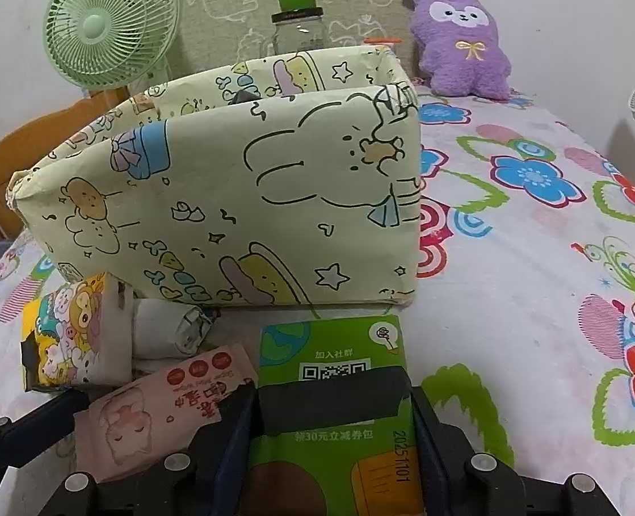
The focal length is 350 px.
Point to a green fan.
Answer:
(110, 36)

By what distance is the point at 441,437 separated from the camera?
0.260ft

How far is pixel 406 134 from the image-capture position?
0.10 m

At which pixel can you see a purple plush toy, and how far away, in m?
(462,42), 0.398 m

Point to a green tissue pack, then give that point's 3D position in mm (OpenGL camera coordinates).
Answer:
(333, 433), at (5, -50, -91)

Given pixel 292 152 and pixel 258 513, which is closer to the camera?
pixel 258 513

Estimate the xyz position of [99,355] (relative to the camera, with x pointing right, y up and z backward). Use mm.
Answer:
(-96, -39, -127)

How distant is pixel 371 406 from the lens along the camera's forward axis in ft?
0.32

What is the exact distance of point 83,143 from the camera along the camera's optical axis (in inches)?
7.12

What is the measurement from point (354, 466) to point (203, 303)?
0.11 metres

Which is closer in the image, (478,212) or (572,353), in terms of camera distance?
(572,353)

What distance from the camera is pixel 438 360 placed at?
5.22 inches

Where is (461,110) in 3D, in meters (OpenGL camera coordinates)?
(0.173, 0.187, -0.378)

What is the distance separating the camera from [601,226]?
0.18 meters

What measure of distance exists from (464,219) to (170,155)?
6.64 inches

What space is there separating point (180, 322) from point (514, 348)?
148mm

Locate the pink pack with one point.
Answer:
(150, 418)

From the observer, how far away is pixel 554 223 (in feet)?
0.62

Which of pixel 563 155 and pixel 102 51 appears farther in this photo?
pixel 102 51

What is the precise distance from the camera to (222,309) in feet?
0.57

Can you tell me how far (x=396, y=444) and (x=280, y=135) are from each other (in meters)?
0.10
